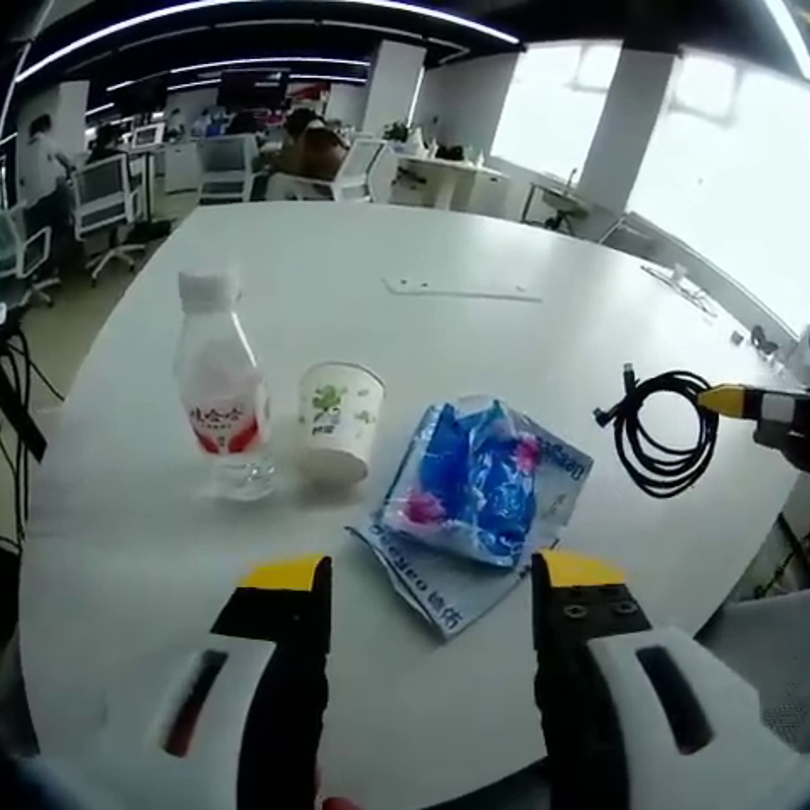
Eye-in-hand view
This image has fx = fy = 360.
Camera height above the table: 0.240 metres
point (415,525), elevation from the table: 0.028 metres
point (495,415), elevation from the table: 0.044 metres
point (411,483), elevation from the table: 0.025 metres
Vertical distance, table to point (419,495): 0.025 metres
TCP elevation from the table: 0.121 metres
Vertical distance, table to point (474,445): 0.035 metres
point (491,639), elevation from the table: 0.000 metres
